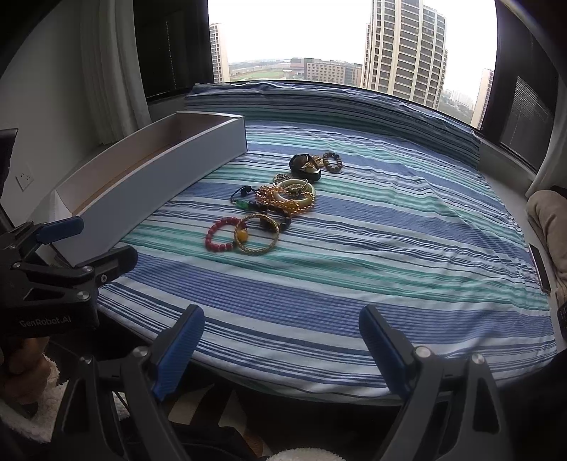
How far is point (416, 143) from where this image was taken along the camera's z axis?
0.611 meters

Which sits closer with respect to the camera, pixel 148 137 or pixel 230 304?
pixel 230 304

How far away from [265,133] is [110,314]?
24.16 inches

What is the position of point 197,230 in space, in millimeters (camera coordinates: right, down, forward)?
(-139, -24, 349)

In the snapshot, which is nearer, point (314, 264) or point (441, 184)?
point (314, 264)

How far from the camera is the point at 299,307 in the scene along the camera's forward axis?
0.855ft

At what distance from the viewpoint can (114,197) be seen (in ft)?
0.959

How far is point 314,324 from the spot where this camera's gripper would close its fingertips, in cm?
13.6

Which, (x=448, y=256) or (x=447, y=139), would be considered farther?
(x=447, y=139)

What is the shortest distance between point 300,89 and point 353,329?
2.447 feet

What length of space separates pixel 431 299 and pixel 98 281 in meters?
0.369

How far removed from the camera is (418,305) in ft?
0.823

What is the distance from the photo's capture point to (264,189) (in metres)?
0.405

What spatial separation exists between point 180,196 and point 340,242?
12.77 inches

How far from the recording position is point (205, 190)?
1.378 ft

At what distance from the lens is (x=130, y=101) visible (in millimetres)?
646

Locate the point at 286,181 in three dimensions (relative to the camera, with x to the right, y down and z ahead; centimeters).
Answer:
(1.2, -12.2, 41.1)

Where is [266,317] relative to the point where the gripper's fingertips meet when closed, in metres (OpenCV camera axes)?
(-0.018, 0.052, 0.124)

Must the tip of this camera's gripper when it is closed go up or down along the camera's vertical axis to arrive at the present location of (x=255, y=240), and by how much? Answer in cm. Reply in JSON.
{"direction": "up", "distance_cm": 4.3}

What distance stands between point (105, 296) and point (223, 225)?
237 millimetres

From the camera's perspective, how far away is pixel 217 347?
22.6 centimetres

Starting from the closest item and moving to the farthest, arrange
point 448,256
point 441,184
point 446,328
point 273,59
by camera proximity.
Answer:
1. point 446,328
2. point 448,256
3. point 441,184
4. point 273,59

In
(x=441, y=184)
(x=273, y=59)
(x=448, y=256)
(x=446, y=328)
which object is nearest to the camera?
(x=446, y=328)

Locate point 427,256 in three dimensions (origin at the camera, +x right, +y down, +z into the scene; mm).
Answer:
(246, 19, 305)

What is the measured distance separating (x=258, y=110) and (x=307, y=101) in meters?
0.178

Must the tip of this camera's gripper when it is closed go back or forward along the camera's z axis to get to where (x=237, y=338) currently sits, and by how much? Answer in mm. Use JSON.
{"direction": "forward", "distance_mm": 106}

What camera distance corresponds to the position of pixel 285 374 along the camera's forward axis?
20.7 centimetres
